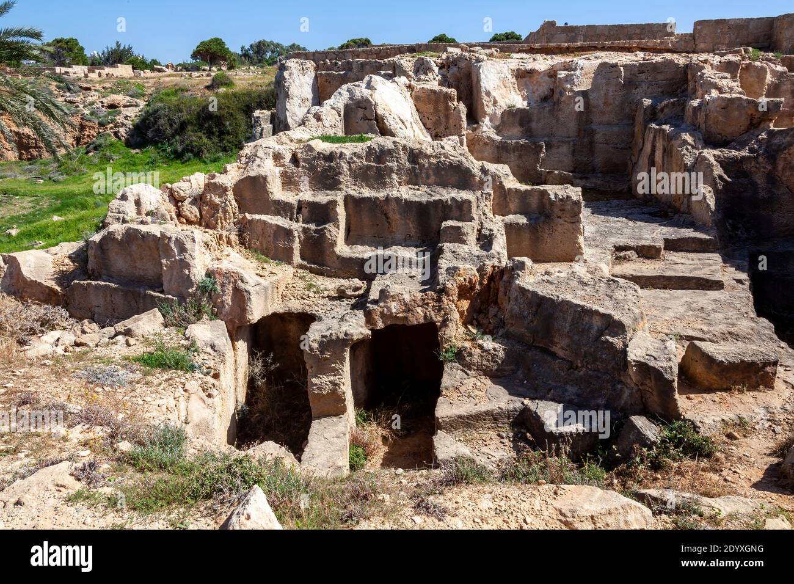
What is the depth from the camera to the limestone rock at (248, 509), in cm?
393.0
